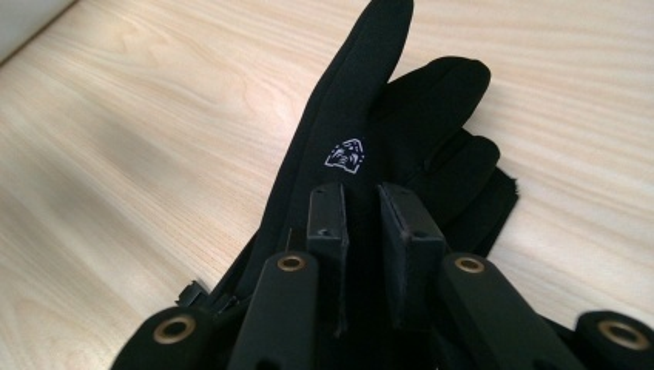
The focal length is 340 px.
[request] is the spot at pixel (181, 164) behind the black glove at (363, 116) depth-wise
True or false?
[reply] True.
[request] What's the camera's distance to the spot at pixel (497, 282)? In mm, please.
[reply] 62 millimetres.
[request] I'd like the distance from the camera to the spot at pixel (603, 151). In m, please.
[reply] 0.162 metres.
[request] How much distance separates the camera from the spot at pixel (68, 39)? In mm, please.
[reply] 295 millimetres.
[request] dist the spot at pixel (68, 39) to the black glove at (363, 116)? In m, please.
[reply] 0.326 metres.
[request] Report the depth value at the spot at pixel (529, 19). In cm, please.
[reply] 20.5 centimetres.
